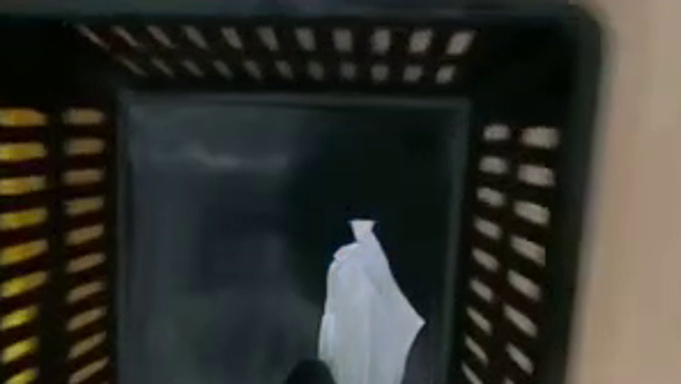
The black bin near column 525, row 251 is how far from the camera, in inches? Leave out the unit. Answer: 6.0
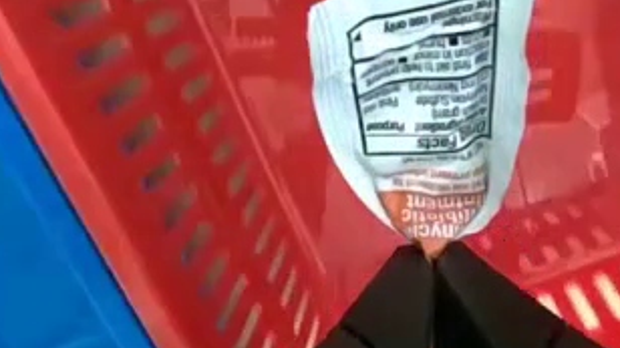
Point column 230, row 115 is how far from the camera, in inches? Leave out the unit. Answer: 5.6
